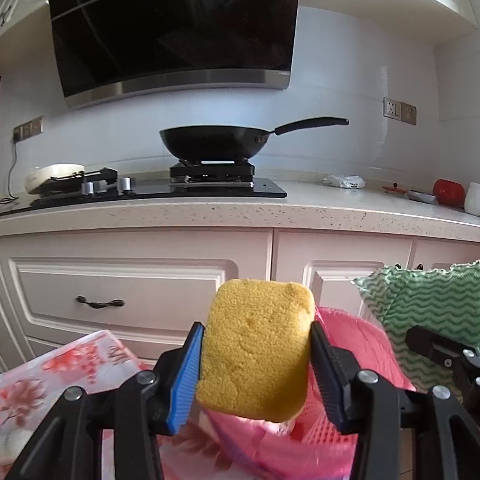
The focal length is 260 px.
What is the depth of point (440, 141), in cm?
87.0
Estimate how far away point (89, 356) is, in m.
0.323
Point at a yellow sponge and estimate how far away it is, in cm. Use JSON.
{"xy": [256, 351], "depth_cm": 10.7}
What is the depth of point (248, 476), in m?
0.191
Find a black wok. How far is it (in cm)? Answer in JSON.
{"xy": [191, 143], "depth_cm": 56.1}
